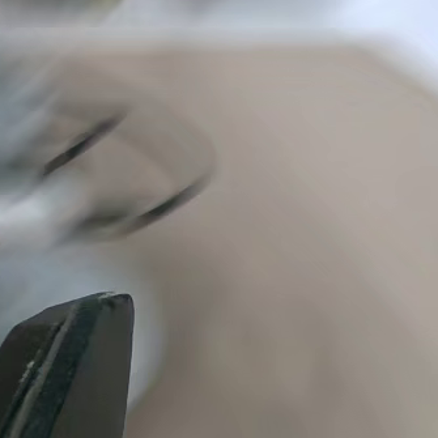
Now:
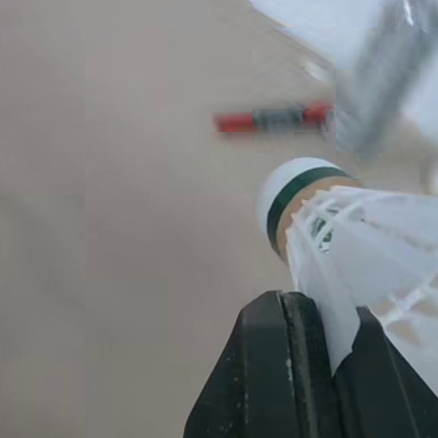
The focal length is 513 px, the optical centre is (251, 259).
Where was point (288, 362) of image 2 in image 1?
on the gripper
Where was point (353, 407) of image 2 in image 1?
on the gripper
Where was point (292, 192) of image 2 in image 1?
moved
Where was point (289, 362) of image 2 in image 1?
on the gripper
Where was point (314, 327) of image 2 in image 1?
on the gripper
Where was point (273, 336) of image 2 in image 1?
on the gripper
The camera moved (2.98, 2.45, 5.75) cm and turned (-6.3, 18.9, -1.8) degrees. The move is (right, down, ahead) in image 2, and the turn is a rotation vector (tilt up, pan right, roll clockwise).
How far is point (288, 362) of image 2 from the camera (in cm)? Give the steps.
In image 1: it moves with the camera, so can't triangulate
Depth ≈ 6.7 cm
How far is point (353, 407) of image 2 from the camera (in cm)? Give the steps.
In image 1: it moves with the camera, so can't triangulate
Depth ≈ 6.3 cm
